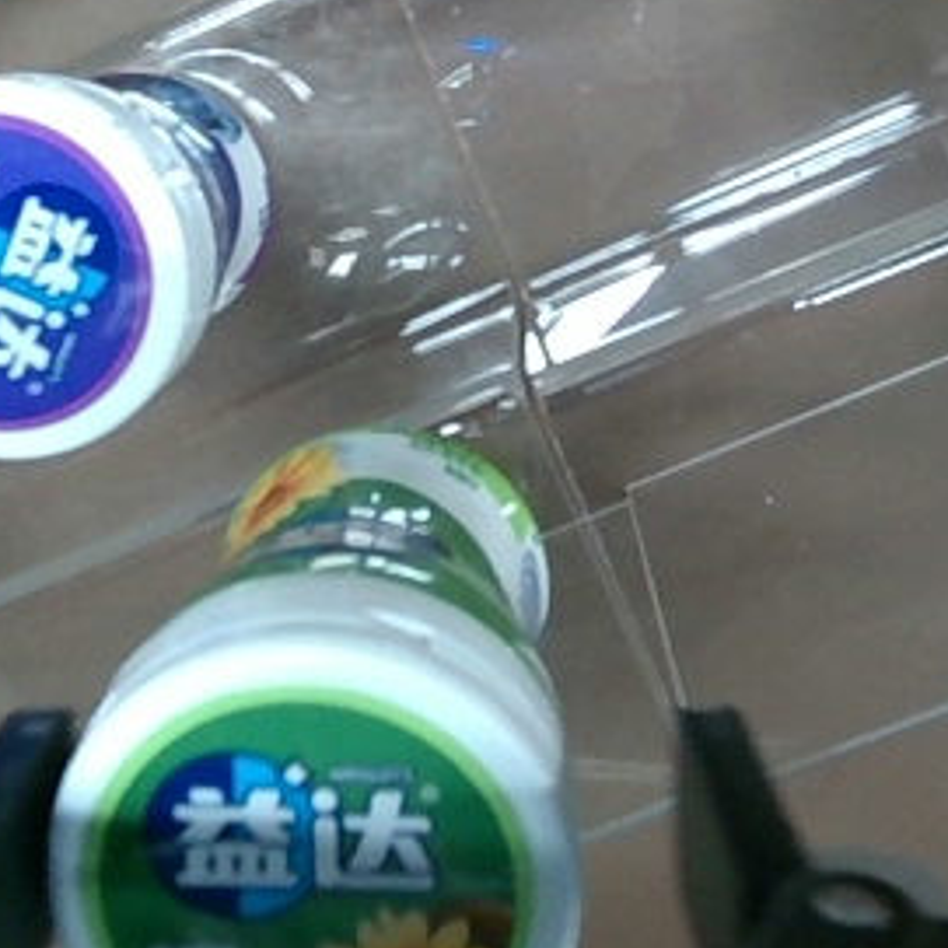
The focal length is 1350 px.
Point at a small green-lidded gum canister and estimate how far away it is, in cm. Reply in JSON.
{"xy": [327, 837], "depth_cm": 13.2}
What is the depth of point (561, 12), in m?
0.345
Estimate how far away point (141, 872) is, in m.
0.133
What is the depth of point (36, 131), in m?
0.184
